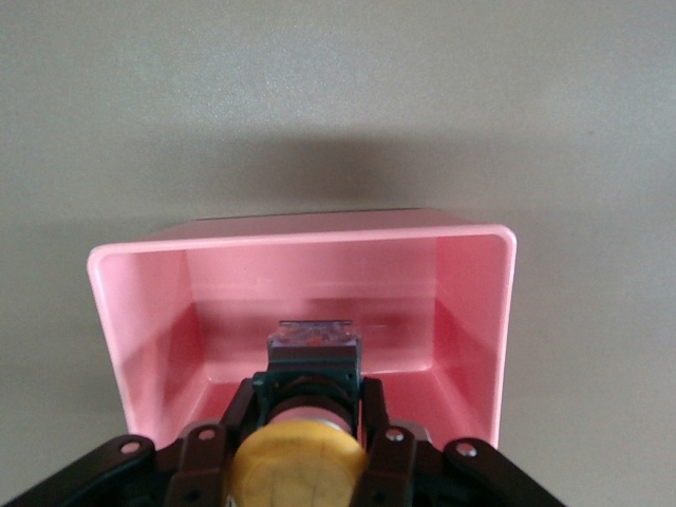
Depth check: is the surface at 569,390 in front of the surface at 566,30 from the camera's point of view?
nope
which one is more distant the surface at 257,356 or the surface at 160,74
surface at 257,356
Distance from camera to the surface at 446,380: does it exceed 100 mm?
yep
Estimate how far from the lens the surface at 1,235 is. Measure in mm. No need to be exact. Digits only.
200
